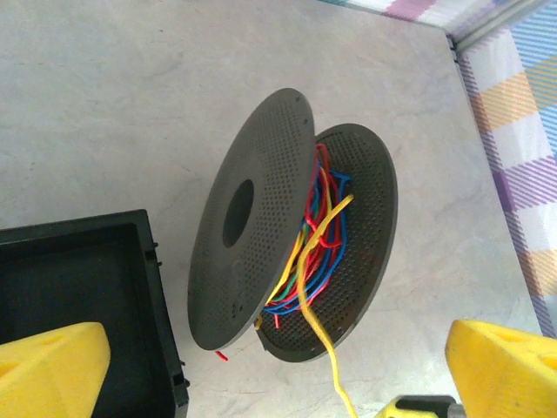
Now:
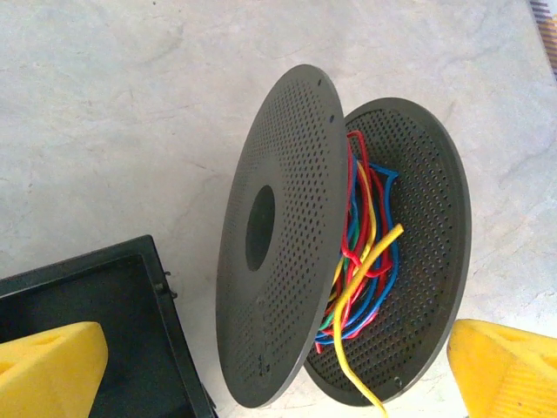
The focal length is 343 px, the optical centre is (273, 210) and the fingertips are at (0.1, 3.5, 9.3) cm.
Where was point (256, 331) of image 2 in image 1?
[231, 287]
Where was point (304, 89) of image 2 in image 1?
[285, 104]
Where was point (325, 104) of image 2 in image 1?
[302, 115]
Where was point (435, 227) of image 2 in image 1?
[375, 217]
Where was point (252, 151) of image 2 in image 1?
[237, 153]
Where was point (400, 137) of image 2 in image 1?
[354, 152]
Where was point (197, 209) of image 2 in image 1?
[179, 204]
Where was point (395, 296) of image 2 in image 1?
[342, 268]
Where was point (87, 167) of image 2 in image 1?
[86, 155]
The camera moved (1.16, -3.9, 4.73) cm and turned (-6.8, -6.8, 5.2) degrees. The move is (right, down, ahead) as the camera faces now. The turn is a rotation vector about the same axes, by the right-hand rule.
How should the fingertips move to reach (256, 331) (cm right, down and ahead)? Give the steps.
In image 1: (231, 287)
Lens distortion: small
Corrected for the turn = (231, 287) rotated by (6.8, 6.8, -5.2) degrees = (277, 246)
Parallax in y = 246 - 331 = -85 px
Pixels from centre = 246 - 210 = 36 px
Depth = (focal length * move down - pixels from centre * move ahead) / parallax = (343 * (-3.9) - 36 * 4.73) / (-85) = (-1337.7 - 170.28) / (-85) = -1507.98 / (-85) = 17.7 cm
Right of the camera = (x - centre x) * depth / focal length = (256 - 273) * 17.7 / 343 = -0.9 cm
Down from the camera = (y - centre y) * depth / focal length = (331 - 210) * 17.7 / 343 = 6.2 cm
Offset = (right, down, depth) - fingertips = (-0.9, 6.2, 17.7) - (0.1, 3.5, 9.3) = (-1.0, 2.7, 8.4) cm
Is that point where the fingertips would close? no
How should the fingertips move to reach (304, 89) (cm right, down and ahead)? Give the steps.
In image 1: (285, 104)
Lens distortion: small
Corrected for the turn = (285, 104) rotated by (6.8, 6.8, -5.2) degrees = (315, 54)
Parallax in y = 54 - 89 = -35 px
Pixels from centre = 54 - 210 = -156 px
Depth = (focal length * move down - pixels from centre * move ahead) / parallax = (343 * (-3.9) - (-156) * 4.73) / (-35) = (-1337.7 - (-737.88)) / (-35) = -599.82 / (-35) = 17.1 cm
Right of the camera = (x - centre x) * depth / focal length = (304 - 273) * 17.1 / 343 = 1.5 cm
Down from the camera = (y - centre y) * depth / focal length = (89 - 210) * 17.1 / 343 = -6.0 cm
Offset = (right, down, depth) - fingertips = (1.5, -6.0, 17.1) - (0.1, 3.5, 9.3) = (1.4, -9.5, 7.8) cm
Is that point where the fingertips would close? no
